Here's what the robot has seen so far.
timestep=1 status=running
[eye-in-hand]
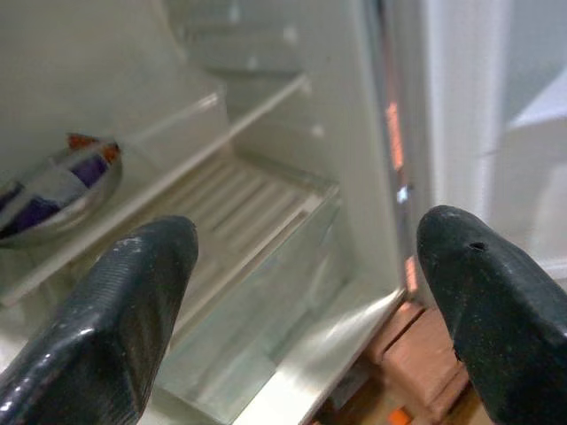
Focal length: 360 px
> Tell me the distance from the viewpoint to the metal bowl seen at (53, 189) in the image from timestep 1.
0.363 metres.
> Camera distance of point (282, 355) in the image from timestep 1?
0.588 metres.
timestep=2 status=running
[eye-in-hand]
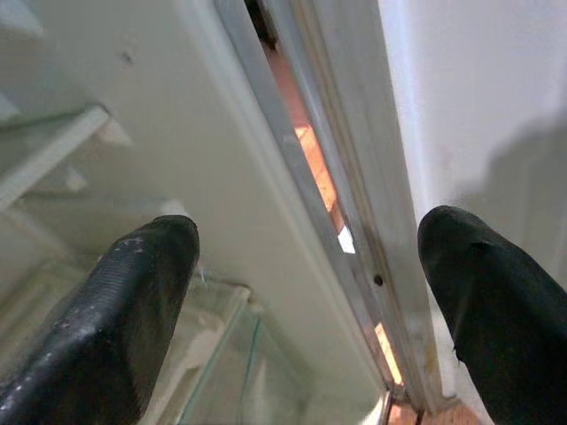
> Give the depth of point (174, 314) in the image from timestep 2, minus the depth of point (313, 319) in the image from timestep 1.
-0.538 metres.
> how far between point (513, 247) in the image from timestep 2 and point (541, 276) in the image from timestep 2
0.008 metres.
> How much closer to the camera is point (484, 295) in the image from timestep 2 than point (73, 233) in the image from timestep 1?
0.265 metres.
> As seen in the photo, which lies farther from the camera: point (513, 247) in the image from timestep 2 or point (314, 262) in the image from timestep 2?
Point (314, 262) in the image from timestep 2.
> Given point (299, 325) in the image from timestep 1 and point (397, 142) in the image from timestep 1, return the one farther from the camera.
Point (299, 325) in the image from timestep 1.
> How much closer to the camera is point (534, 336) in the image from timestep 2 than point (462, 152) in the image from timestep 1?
0.278 metres.
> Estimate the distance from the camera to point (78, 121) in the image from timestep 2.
0.194 metres.
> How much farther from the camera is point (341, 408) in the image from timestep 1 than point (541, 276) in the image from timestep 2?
0.672 metres.
